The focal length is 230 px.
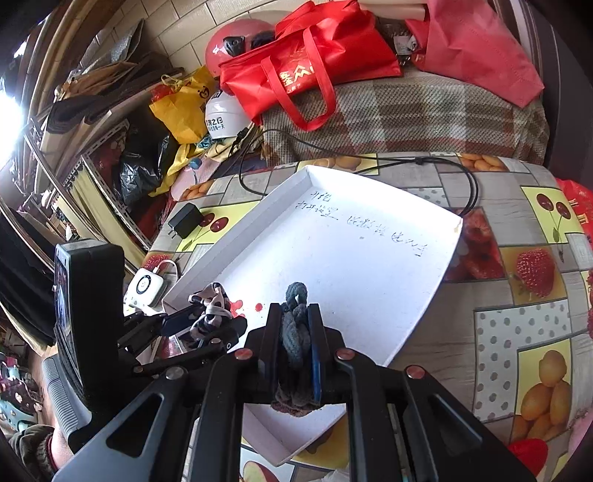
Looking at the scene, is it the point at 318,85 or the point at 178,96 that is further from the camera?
the point at 178,96

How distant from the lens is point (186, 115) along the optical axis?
595 millimetres

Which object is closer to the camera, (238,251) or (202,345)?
(202,345)

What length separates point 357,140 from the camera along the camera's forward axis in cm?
47.5

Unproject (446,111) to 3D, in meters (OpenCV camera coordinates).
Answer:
(0.314, -0.290, 0.330)

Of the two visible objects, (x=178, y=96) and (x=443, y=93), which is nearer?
(x=443, y=93)

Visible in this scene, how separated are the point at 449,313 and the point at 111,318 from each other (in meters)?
0.264

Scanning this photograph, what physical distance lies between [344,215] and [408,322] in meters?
0.167

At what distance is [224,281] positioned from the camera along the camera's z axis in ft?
1.007

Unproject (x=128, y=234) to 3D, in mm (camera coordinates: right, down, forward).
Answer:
(-782, -78, 874)

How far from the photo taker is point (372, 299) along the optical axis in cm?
22.5

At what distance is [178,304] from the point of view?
0.938 feet

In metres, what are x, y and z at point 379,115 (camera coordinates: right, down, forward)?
(0.184, -0.291, 0.408)

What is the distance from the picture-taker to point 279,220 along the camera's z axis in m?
0.345

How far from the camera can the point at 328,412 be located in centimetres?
17.1

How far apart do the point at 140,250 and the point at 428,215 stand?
115.2 cm

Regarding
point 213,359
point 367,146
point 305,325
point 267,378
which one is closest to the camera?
point 267,378

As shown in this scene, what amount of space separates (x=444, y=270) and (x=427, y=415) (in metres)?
0.170

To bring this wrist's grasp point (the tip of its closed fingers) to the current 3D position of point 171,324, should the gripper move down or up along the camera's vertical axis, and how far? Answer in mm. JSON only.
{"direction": "down", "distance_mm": 27}

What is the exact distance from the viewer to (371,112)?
0.410 m

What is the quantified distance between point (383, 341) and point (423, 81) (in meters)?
0.486

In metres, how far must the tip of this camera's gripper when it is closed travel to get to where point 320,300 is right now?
0.120

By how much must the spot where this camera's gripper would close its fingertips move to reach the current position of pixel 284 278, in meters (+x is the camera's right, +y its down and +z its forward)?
(-0.013, -0.003, 0.148)

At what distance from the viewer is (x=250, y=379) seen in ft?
0.226

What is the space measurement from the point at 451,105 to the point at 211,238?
55.2 cm

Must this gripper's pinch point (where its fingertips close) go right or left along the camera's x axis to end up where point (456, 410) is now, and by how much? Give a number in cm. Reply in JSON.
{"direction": "right", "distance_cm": 4.8}

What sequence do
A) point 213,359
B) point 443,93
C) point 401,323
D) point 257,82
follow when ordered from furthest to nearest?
point 257,82 > point 443,93 > point 401,323 > point 213,359
